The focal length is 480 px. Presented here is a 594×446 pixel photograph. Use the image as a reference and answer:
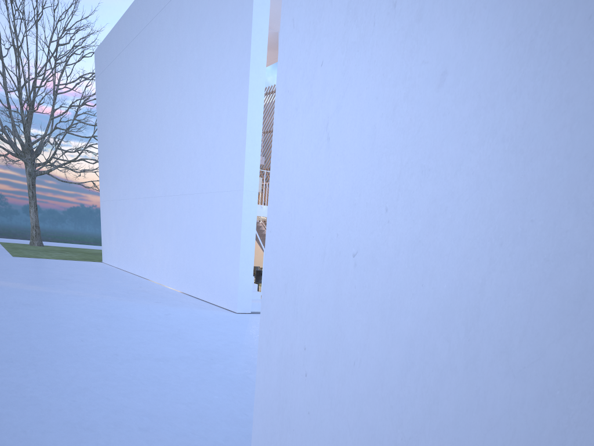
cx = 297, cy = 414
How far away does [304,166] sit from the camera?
1077 mm

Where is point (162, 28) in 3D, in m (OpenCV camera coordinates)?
(-1.96, -5.62, 6.94)

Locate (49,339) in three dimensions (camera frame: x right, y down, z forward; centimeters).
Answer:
(-190, -58, 367)

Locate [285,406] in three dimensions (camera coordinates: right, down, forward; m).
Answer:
(-0.03, -0.02, 1.26)

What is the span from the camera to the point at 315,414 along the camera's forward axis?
3.76 ft

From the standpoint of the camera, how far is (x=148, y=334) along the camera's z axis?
421cm

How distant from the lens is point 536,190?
65 centimetres

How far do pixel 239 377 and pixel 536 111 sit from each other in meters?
2.65

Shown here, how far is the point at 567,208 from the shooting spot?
61 centimetres

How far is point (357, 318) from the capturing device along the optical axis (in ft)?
3.21

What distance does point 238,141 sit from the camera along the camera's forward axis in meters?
5.40

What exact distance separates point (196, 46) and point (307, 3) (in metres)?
6.44

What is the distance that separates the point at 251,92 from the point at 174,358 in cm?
346

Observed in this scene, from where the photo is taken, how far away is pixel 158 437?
213 centimetres

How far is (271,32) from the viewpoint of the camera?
6974 millimetres

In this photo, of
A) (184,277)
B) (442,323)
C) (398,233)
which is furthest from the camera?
(184,277)

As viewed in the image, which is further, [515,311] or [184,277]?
[184,277]

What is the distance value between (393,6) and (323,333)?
0.59 metres

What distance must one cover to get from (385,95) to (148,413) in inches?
73.7

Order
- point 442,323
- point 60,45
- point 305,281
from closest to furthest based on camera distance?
point 442,323 < point 305,281 < point 60,45

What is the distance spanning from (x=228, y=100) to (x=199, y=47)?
46.6 inches

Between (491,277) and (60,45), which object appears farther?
(60,45)
